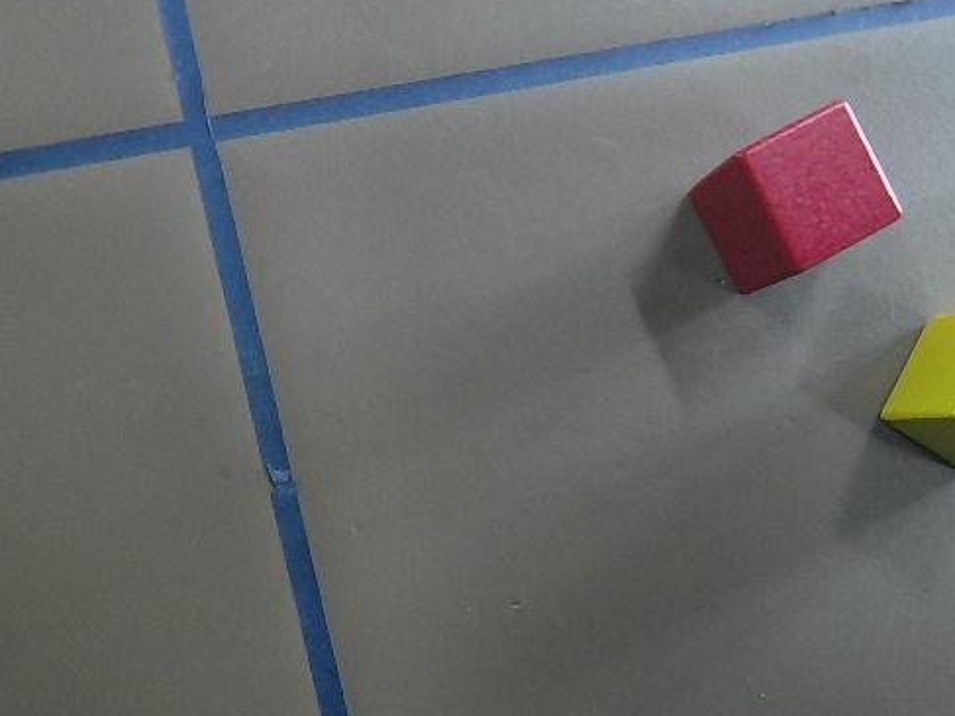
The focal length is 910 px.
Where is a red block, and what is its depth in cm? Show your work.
Pixel: (806, 193)
Endpoints: (762, 138), (824, 258)
Size in the image = √((824 − 762)² + (258 − 138)²) = 135 px
True size ≈ 4.8 cm
Depth = focal length × true size / size in the image = 910 × 4.8 / 135 = 32.4 cm
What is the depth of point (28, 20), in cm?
33.2
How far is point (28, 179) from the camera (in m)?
0.331
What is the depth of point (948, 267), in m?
0.388
